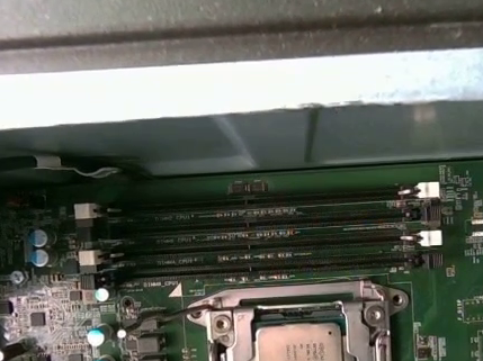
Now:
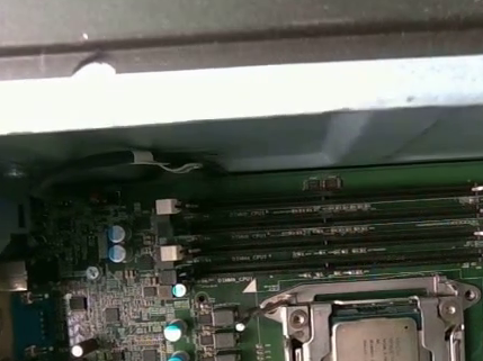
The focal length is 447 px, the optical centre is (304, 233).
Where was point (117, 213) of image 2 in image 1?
[42, 217]
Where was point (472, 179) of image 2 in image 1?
[399, 182]
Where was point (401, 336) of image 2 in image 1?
[325, 342]
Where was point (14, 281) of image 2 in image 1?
out of view
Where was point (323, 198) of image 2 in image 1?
[246, 202]
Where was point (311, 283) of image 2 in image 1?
[236, 288]
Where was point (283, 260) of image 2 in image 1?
[208, 264]
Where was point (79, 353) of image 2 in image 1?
[0, 358]
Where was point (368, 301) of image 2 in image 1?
[294, 306]
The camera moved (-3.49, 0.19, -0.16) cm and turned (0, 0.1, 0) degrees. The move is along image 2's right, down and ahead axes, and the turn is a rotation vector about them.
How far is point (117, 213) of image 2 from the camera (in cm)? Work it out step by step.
Same point in image 1: (42, 217)
Lens distortion: small
With the camera's turn undone = (42, 217) rotated by (0, -0.1, 0) degrees = (41, 217)
Shift in x = 41 - 117 = -76 px
Pixels from centre = 41 - 304 = -263 px
Depth = (focal length * move right - pixels from centre * move ahead) / shift = (447 * (-3.49) - (-263) * (-0.16)) / (-76) = (-1560.03 - 42.08) / (-76) = -1602.11 / (-76) = 21.1 cm
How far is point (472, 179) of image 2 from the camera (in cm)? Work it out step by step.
Same point in image 1: (399, 182)
Lens distortion: small
With the camera's turn undone = (399, 182) rotated by (0, -0.1, 0) degrees = (398, 182)
Shift in x = 398 - 472 = -74 px
Pixels from centre = 398 - 304 = 94 px
Depth = (focal length * move right - pixels from centre * move ahead) / shift = (447 * (-3.49) - 94 * (-0.16)) / (-74) = (-1560.03 - (-15.04)) / (-74) = -1544.99 / (-74) = 20.9 cm
